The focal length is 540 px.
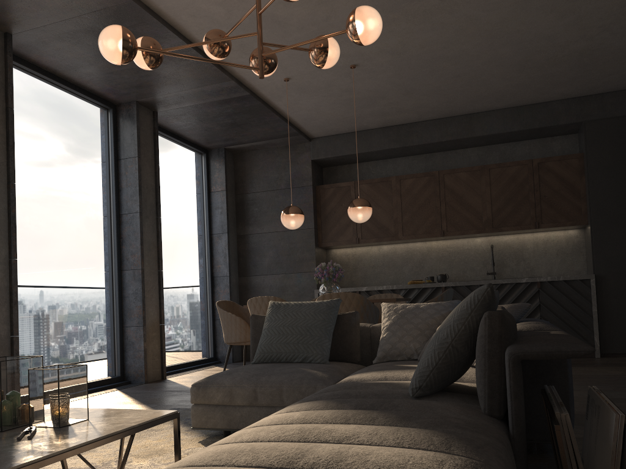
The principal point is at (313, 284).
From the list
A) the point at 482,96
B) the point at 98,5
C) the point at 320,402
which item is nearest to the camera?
the point at 320,402

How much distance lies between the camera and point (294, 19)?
172 inches

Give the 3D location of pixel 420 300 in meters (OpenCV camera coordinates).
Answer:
(1.36, 0.21, 6.84)

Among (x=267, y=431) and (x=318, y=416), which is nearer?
(x=267, y=431)

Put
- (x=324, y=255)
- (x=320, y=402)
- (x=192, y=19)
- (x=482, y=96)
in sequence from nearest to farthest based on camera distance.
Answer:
(x=320, y=402) → (x=192, y=19) → (x=482, y=96) → (x=324, y=255)

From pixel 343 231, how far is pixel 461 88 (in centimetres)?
240

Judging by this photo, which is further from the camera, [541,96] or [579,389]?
[541,96]

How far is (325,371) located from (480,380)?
1319 mm

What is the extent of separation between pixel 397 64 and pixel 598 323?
12.1ft

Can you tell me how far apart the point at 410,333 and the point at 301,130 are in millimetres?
4584

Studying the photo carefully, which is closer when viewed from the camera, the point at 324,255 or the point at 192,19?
the point at 192,19

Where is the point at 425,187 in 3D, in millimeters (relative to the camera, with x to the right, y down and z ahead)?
(1469, -1260, 7068)

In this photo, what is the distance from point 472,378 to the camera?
102 inches

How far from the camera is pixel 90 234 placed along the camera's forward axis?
5.42 meters

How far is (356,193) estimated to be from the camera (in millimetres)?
7375

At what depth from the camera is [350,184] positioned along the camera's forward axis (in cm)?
741

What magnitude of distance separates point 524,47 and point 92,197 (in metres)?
4.44

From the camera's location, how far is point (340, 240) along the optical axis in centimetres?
744

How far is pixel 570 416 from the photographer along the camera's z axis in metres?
2.40

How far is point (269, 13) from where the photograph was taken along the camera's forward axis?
4.26m

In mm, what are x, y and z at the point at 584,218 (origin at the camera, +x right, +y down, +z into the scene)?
(3225, -774, 6421)

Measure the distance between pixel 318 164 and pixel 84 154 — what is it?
335cm

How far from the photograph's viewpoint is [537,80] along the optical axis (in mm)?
5813
